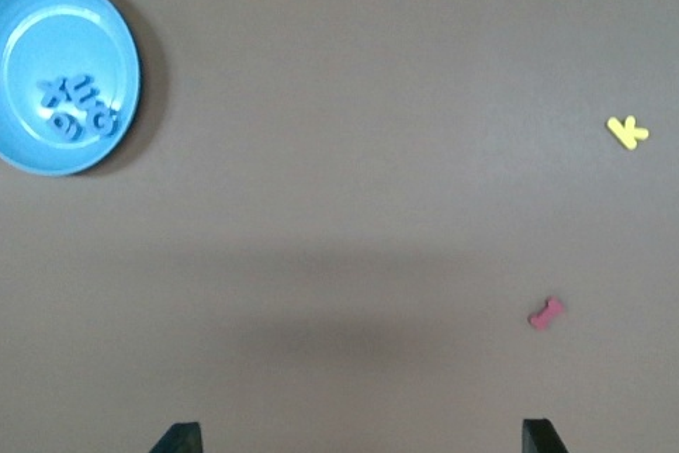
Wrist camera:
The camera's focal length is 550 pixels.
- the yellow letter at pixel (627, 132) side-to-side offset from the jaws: Right by 8.7 inches
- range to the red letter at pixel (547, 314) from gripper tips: 14.9 inches
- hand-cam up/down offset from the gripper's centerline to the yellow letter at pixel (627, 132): Up by 4.3 inches
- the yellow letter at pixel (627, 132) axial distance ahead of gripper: 13.3 inches
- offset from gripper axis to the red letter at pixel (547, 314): Right by 6.0 inches; down by 2.3 inches
